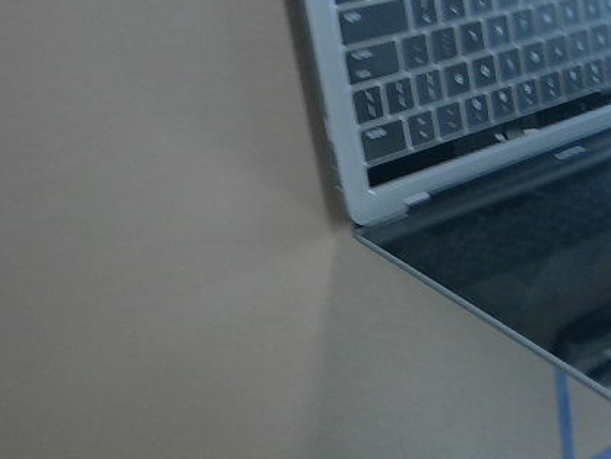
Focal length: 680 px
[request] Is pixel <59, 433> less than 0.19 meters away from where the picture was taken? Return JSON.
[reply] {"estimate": false}
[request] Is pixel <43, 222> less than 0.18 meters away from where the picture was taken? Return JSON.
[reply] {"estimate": false}
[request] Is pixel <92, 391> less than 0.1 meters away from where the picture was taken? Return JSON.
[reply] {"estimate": false}
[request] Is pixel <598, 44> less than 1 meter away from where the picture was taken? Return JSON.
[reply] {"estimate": true}
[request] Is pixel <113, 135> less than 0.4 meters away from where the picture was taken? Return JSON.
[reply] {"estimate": true}
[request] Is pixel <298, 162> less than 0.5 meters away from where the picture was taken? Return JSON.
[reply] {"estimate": true}
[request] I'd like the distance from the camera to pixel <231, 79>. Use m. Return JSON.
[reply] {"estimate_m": 0.289}
